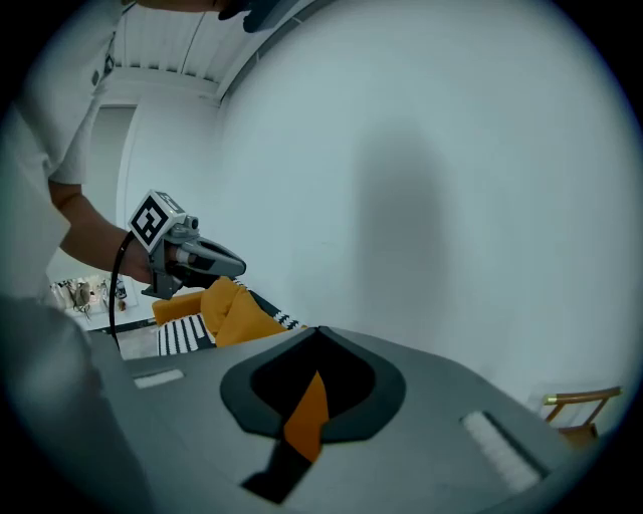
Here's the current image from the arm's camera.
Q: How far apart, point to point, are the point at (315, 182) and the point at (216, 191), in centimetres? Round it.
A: approx 137 centimetres
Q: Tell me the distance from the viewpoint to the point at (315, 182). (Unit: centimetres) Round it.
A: Depth: 57 centimetres.
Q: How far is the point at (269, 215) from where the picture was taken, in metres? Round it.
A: It's roughly 0.77 metres from the lens.
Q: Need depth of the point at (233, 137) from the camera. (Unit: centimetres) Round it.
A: About 110 centimetres.
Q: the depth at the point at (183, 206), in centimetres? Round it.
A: Close to 129 centimetres.
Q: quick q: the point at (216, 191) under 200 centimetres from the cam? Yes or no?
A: Yes
